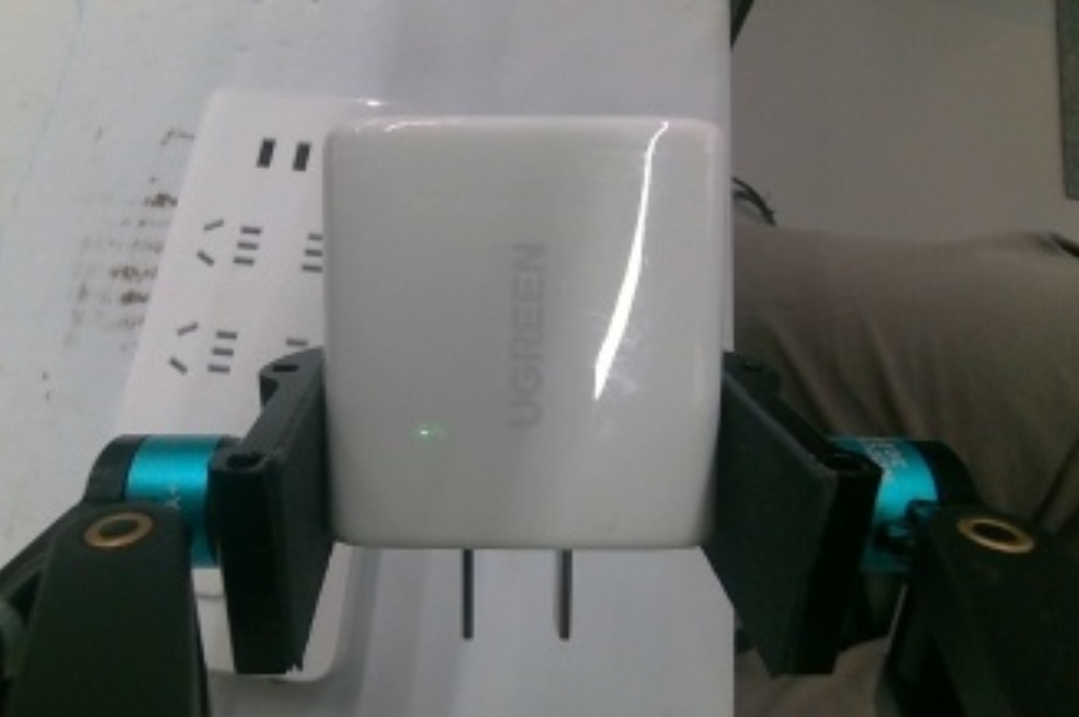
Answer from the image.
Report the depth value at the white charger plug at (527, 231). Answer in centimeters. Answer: 8.7 cm
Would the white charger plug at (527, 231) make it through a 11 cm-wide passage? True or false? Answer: true
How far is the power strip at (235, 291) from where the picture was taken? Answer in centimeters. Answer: 25.4 cm
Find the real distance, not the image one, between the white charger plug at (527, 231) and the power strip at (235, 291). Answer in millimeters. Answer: 189 mm
